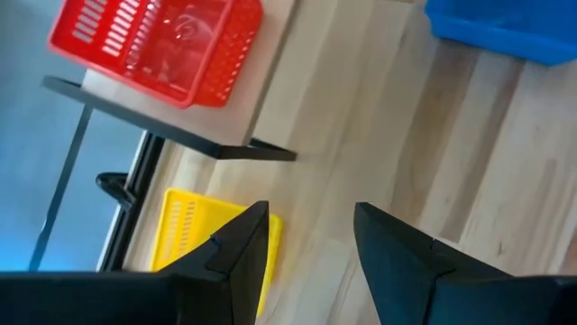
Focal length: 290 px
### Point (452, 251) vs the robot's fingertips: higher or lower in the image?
Point (452, 251) is lower in the image.

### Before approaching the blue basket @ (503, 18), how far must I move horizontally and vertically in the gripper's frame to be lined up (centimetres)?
To line the gripper up with the blue basket @ (503, 18) in its own frame, it should move 22.4 cm to the right and 9.9 cm up.

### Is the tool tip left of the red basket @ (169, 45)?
No

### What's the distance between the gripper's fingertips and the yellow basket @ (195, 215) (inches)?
It measures 13.1 in.

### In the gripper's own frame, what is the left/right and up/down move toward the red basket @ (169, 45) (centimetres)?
The alignment correction needed for the red basket @ (169, 45) in the gripper frame is 12.2 cm to the left and 6.8 cm up.

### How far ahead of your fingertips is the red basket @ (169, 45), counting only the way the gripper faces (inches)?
Around 7.5 in forward.

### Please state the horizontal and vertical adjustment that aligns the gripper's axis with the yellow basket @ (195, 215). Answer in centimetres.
Shift 14.4 cm to the left and 14.8 cm down.

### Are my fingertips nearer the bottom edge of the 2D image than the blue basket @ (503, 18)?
Yes.

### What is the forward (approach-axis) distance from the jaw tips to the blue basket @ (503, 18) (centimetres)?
Something like 26.0 cm.

